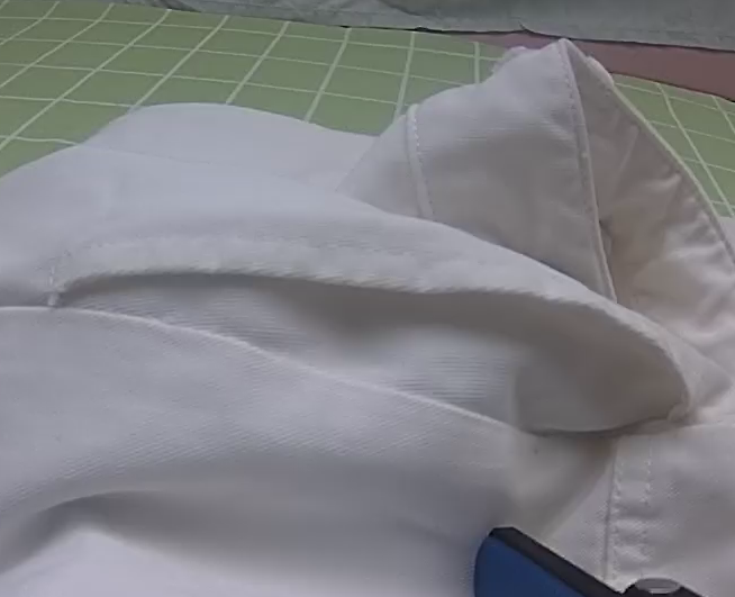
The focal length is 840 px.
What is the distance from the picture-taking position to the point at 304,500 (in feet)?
0.44

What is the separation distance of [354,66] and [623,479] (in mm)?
335

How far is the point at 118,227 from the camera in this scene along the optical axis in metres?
0.15

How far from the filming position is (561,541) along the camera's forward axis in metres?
0.15

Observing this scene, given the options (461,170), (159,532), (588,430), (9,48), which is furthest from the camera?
(9,48)

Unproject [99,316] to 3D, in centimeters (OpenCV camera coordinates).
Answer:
(-4.6, 0.3, 13.8)

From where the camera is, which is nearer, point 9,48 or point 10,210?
point 10,210

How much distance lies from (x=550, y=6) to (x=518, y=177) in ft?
1.20

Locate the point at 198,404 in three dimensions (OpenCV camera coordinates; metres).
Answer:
(-0.028, 0.017, 0.133)

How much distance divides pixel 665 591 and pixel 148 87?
352mm

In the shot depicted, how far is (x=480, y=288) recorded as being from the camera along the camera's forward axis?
0.14 m

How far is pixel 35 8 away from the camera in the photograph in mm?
501

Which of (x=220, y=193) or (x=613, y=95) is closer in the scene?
(x=220, y=193)

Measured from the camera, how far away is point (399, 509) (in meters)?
0.14

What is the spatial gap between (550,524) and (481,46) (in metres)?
0.40

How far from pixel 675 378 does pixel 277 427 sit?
2.91 inches

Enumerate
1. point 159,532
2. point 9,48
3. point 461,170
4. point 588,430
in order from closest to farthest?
point 159,532 → point 588,430 → point 461,170 → point 9,48

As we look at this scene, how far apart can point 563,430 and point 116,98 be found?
11.42 inches

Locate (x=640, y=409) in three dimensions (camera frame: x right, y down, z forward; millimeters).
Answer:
(52, 20, 150)

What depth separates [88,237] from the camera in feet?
0.48

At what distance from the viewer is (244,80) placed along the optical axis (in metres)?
0.41

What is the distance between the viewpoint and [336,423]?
135 mm

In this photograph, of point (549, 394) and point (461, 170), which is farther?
point (461, 170)
